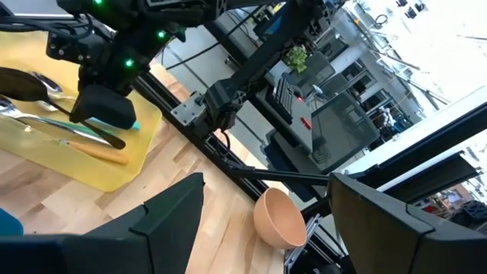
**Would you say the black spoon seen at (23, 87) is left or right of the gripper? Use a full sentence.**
From the hand's current position, the black spoon seen at (23, 87) is to the left.

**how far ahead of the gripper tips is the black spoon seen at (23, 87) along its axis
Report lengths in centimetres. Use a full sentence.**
The along-axis distance from the fingertips to the black spoon seen at (23, 87) works out to 23.3 centimetres.

